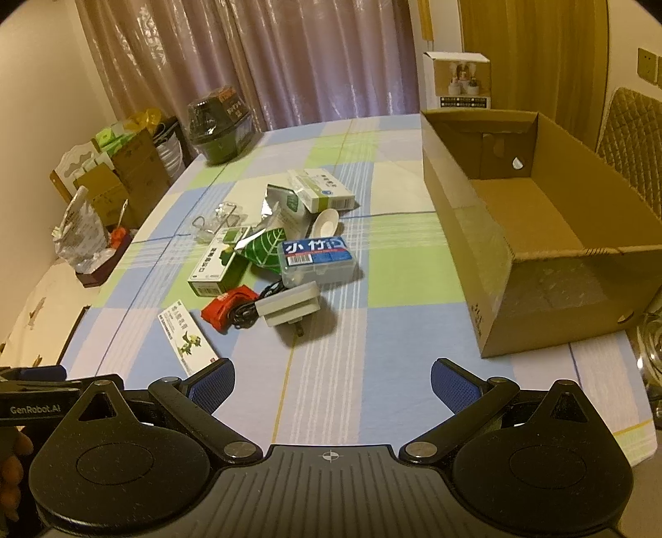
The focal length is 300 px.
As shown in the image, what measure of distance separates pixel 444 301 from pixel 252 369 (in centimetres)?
21.6

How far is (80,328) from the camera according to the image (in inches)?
15.95

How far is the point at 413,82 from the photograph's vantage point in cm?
128.2

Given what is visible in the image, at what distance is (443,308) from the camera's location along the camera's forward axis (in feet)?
1.030

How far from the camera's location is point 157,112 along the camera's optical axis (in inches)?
53.06

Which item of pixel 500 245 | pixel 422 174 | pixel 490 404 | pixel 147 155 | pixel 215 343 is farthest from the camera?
pixel 147 155

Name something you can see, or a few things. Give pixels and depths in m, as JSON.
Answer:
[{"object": "open brown cardboard box", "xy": [537, 231], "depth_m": 0.360}, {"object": "blue label", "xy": [317, 258], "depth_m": 0.343}]

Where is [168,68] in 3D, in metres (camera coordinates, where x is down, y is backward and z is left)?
(-1.213, -1.234, 0.894)

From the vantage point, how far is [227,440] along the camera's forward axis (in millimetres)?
60

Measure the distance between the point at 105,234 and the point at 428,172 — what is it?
4.097 ft

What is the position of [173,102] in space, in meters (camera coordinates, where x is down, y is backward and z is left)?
(-1.059, -1.384, 0.896)

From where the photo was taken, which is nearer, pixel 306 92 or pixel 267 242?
pixel 267 242

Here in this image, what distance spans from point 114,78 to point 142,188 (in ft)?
3.226

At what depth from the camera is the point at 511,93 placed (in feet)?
2.000

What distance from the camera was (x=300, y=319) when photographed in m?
0.308

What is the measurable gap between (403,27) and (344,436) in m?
1.619

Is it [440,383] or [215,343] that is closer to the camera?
[440,383]

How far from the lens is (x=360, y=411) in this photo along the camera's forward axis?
0.257 meters
